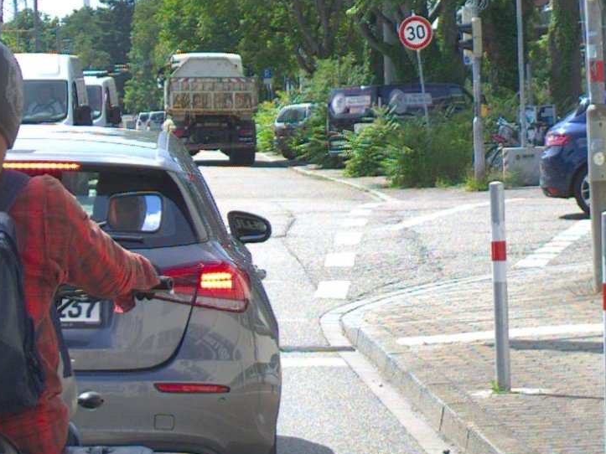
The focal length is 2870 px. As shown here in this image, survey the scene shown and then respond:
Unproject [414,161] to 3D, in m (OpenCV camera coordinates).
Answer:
(1.99, -1.17, 51.59)

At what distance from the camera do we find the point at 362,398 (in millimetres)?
15347

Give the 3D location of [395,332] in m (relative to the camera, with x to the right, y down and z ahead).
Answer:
(0.59, 0.67, 18.35)

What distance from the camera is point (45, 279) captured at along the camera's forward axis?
6134 millimetres

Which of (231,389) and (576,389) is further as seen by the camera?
(576,389)

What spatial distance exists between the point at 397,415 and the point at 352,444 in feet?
4.67

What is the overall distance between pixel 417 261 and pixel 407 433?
12.7 metres

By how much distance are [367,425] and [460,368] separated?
6.23 ft

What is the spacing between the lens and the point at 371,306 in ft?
72.0

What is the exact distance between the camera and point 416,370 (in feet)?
53.3

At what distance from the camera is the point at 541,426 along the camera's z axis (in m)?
12.8

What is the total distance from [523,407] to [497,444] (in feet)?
3.85

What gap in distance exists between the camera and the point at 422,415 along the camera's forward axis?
14420 mm

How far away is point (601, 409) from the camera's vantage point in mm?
13417

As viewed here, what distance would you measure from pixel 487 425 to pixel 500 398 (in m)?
1.12

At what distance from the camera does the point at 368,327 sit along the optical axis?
2025 centimetres

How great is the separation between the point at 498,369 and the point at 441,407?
3.17ft

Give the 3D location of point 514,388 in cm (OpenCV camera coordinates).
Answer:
(105, 80, 1443)

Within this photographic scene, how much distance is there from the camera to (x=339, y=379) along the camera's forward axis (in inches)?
646
